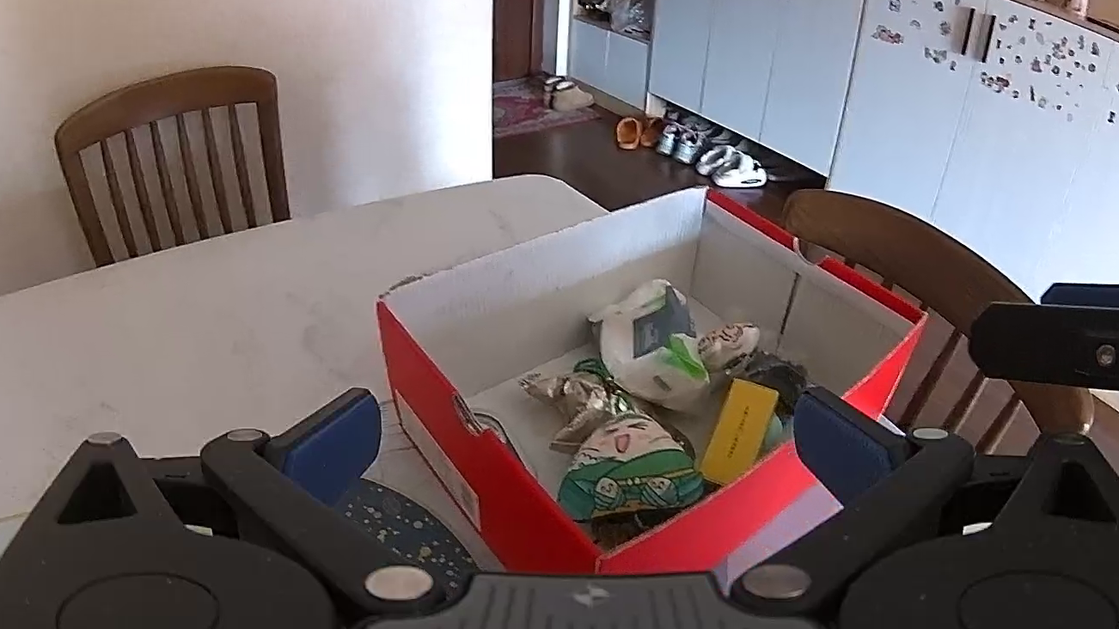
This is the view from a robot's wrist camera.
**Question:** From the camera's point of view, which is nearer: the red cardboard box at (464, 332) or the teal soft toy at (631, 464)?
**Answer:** The teal soft toy

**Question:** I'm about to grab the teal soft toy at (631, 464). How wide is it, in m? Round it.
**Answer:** 0.07 m

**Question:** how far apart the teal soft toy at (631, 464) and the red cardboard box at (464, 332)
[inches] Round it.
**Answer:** 6 in

